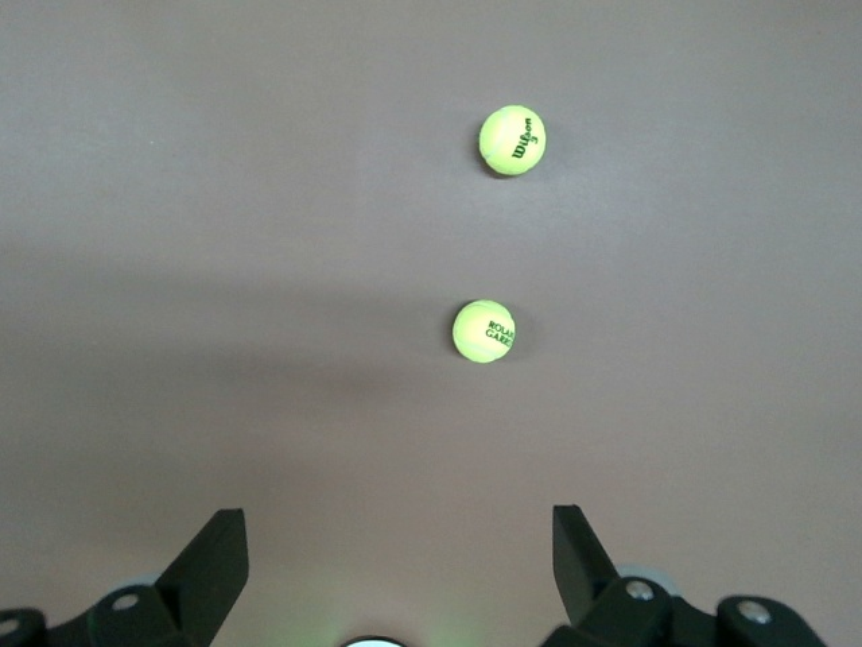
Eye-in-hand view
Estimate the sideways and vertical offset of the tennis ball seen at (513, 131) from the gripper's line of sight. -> 9.3 centimeters right, 21.0 centimeters up.
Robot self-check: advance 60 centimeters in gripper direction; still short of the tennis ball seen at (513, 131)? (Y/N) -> N.
